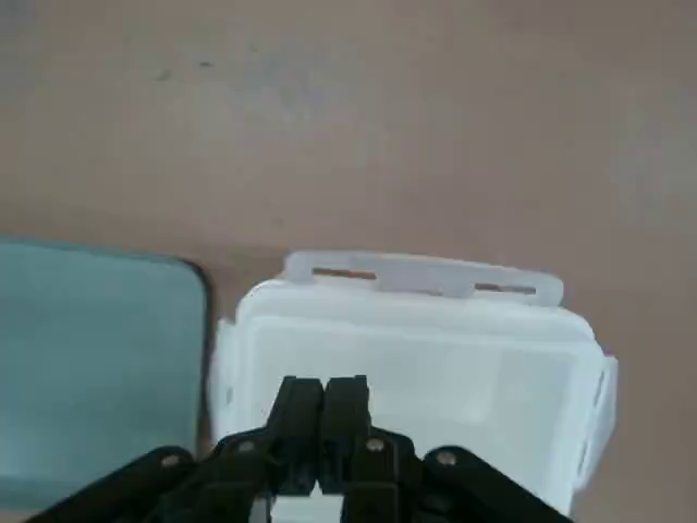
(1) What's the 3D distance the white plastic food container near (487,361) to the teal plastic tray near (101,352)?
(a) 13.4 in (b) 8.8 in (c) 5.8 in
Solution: a
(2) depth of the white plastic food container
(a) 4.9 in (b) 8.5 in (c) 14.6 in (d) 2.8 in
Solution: c
